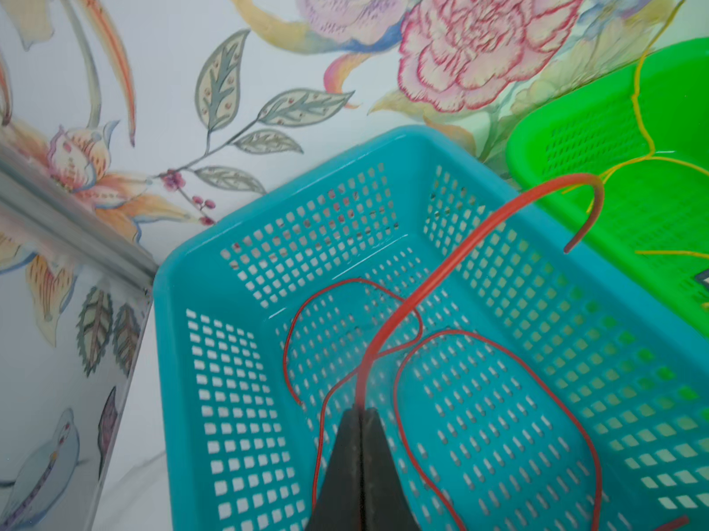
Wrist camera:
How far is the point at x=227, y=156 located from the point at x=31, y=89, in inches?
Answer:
Around 5.7 inches
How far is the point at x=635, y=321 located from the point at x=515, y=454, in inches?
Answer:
Around 4.8 inches
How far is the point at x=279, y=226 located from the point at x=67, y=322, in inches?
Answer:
Around 10.5 inches
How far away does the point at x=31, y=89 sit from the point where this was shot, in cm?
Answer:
Around 23.8 centimetres
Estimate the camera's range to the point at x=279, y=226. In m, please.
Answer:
Around 0.269 metres
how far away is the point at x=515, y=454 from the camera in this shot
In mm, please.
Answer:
Around 214 millimetres
